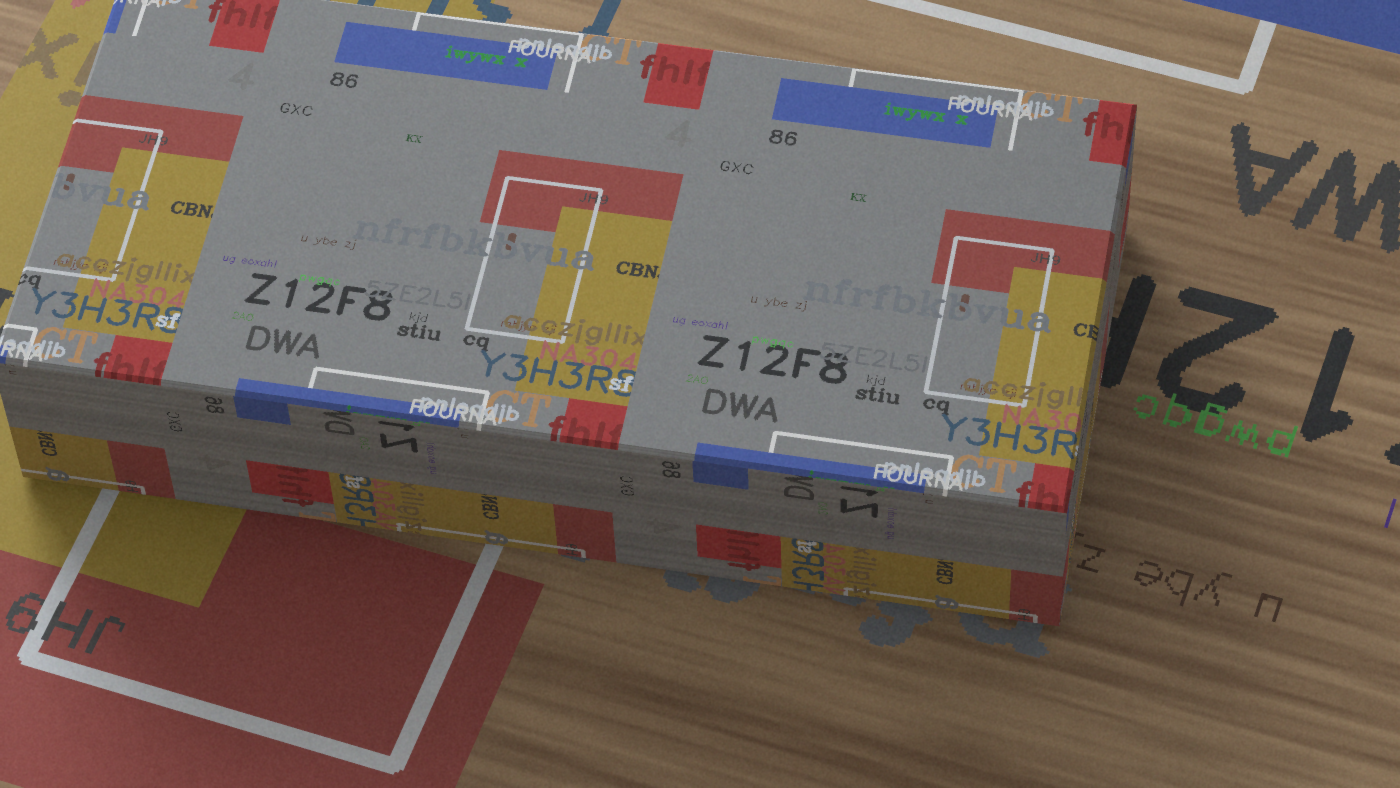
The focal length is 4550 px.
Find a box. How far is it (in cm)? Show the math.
Location: (579, 297)
Edge pixels: (42, 213), (1103, 366)
Size in pixels = √((1103 − 42)² + (366 − 213)²) = 1072 px
Physical size ≈ 17.9 cm
Distance = focal length × physical size ÷ size in pixels = 4550 × 17.9 ÷ 1072 = 76.0 cm
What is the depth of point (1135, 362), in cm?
78.3
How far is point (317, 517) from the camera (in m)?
0.77
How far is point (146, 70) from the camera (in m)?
0.78
